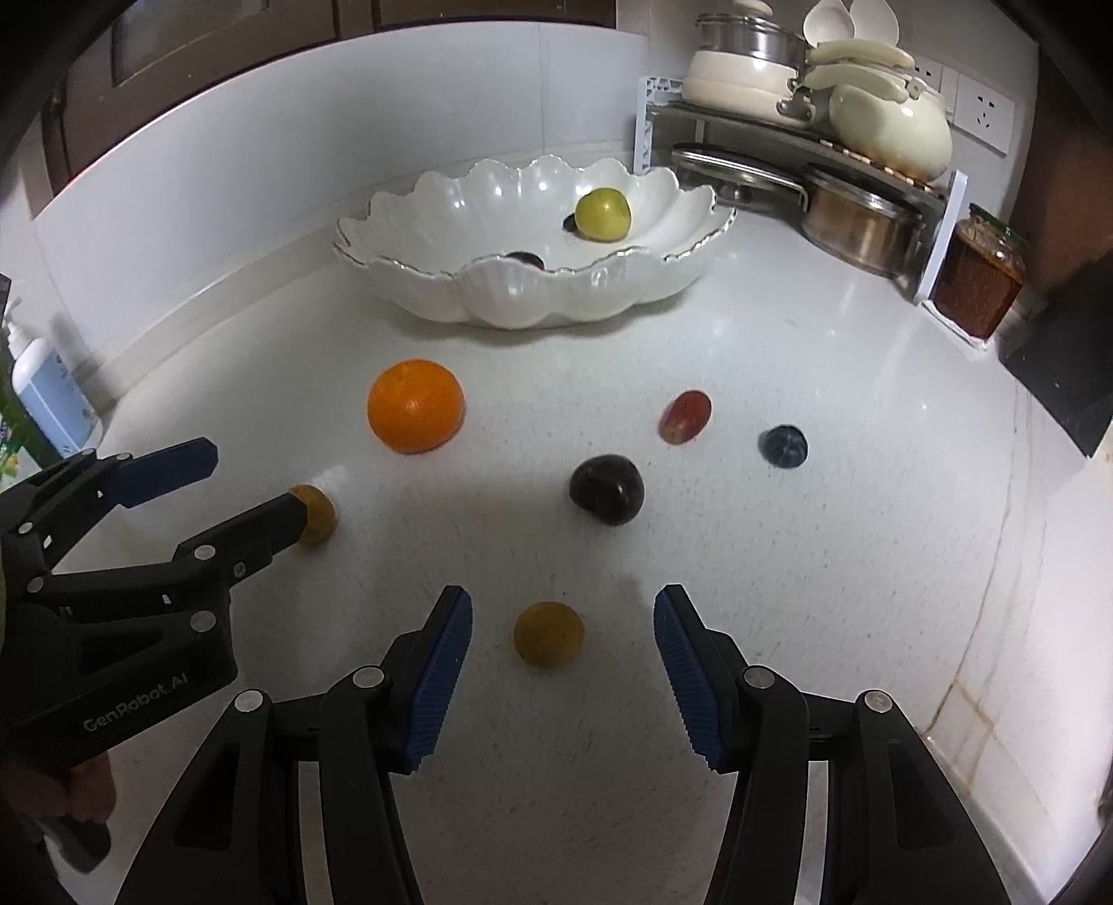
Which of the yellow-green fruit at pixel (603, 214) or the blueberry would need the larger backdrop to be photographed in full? the yellow-green fruit
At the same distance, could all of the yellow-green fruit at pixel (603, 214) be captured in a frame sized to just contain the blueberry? no
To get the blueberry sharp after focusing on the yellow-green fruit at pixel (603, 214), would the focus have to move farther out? no
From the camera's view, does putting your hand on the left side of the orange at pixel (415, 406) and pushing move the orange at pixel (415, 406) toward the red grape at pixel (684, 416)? yes
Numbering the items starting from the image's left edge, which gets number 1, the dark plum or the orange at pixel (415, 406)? the orange
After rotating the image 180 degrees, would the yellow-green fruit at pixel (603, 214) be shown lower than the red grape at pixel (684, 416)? yes
